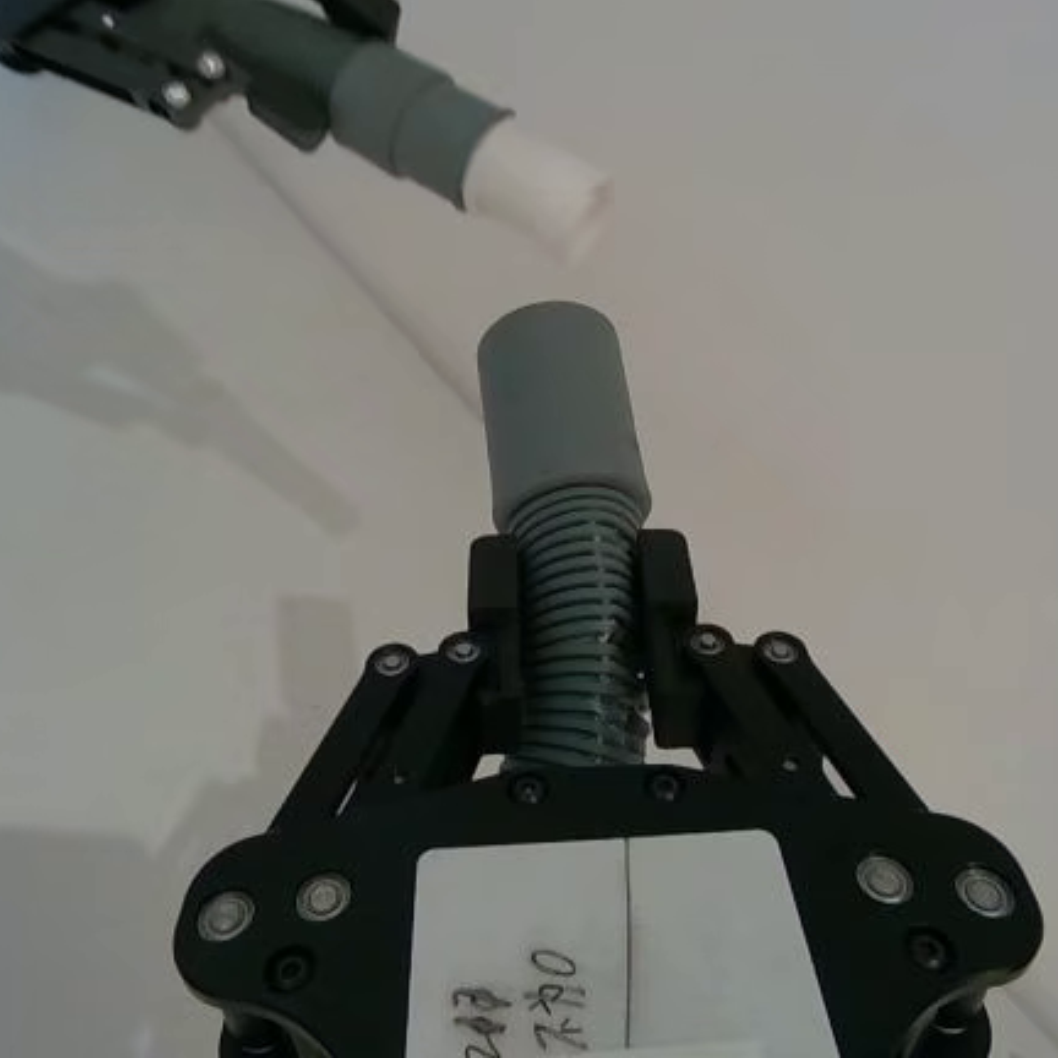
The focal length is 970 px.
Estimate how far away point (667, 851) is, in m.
0.108
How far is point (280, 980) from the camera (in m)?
0.097
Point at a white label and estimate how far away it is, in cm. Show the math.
Location: (625, 956)
Edge pixels: (415, 944), (804, 944)
Size in pixels = 804 - 415 = 389 px
True size ~ 4.0 cm
Distance = focal length * true size / size in pixels = 970 * 4.0 / 389 = 10.0 cm
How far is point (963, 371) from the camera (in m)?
0.376
